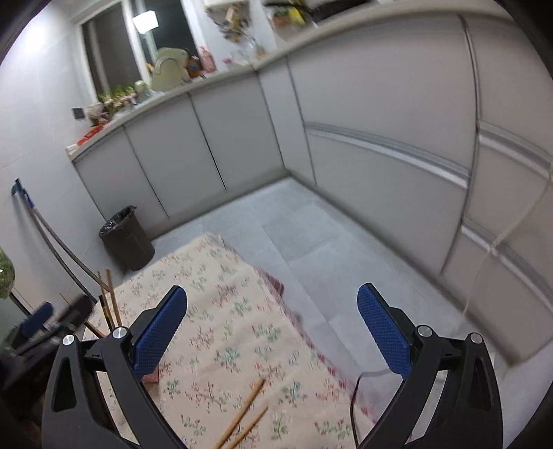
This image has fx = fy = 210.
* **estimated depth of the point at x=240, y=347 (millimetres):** 325
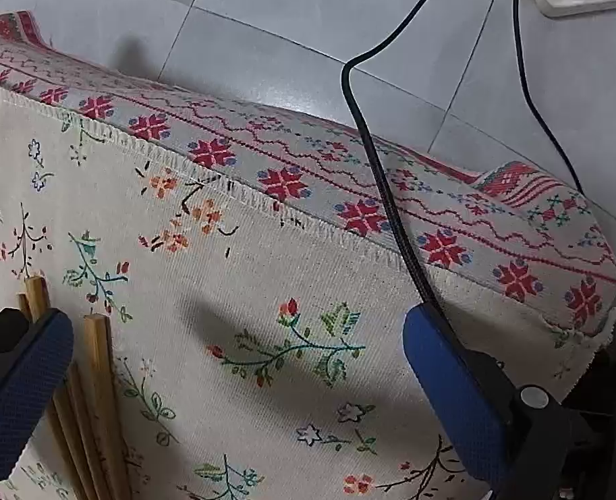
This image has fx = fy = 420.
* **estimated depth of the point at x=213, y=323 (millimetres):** 143
